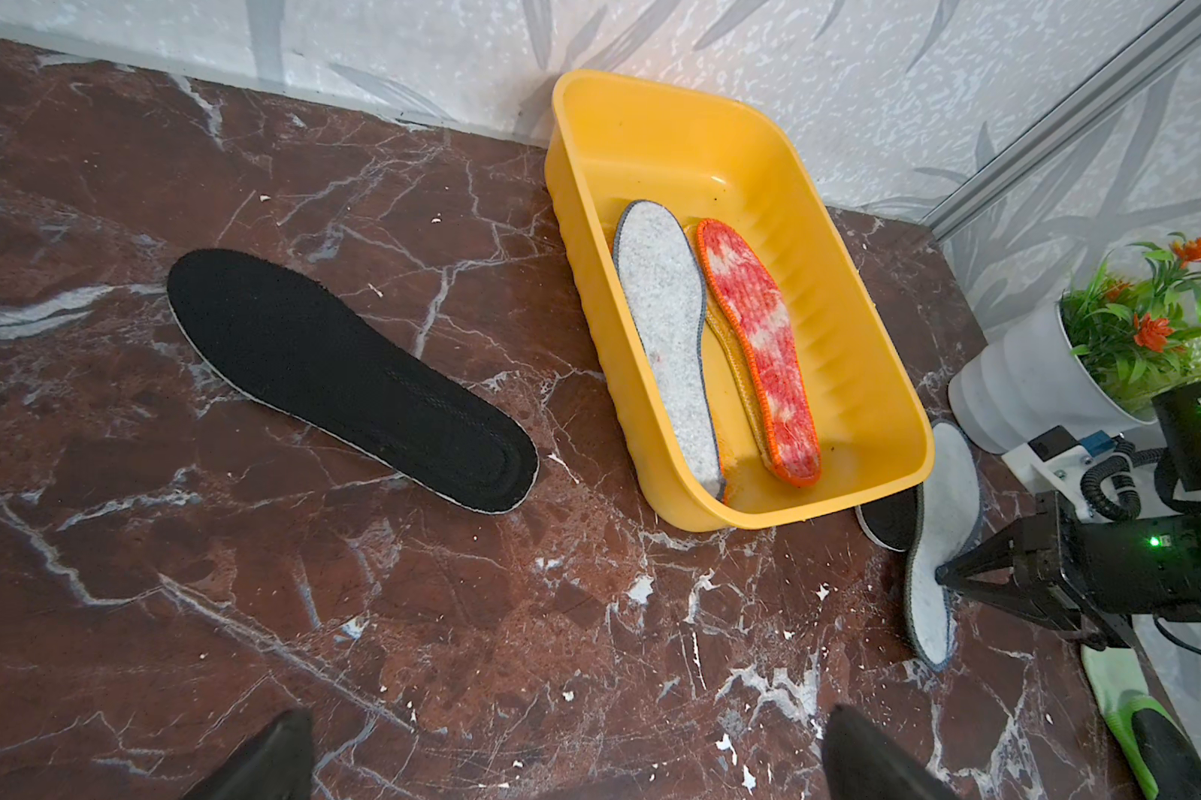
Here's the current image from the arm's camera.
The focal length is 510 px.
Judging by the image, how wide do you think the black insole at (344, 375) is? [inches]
2.7in.

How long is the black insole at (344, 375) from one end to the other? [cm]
23.8cm.

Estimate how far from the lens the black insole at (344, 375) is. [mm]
303mm.

